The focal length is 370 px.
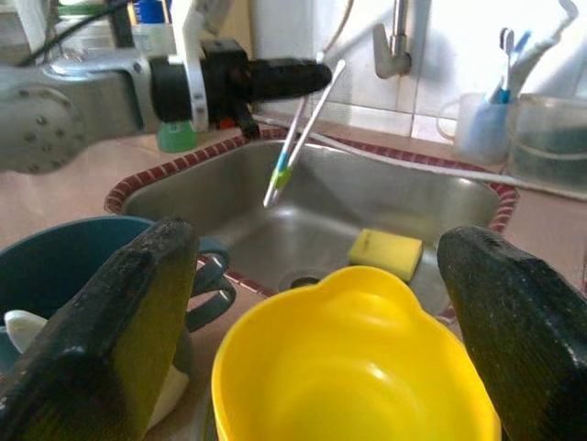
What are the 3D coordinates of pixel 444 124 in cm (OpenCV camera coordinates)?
(22.5, -13.6, 54.8)

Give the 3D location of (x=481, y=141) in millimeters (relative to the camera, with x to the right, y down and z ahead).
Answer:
(239, -94, 468)

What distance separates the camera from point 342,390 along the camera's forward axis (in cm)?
18.6

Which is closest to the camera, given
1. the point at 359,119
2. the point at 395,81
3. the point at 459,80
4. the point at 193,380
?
the point at 193,380

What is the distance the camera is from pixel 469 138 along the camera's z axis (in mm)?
477

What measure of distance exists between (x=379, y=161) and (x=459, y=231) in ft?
1.500

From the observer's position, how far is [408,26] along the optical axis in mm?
524

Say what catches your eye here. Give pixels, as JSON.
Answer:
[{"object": "green-blue band", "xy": [282, 169]}]

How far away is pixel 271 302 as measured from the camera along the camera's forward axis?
18.3cm

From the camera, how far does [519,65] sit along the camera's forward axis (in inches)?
15.89

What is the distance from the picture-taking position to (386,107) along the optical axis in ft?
1.957

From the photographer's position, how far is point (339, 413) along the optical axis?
0.178 meters

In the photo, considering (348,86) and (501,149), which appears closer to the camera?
(501,149)

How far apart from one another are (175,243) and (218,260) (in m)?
0.128

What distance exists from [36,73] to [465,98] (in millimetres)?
463

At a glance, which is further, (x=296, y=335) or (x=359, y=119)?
(x=359, y=119)

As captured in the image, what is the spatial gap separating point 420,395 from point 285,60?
0.864ft

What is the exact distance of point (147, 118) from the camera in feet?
0.875
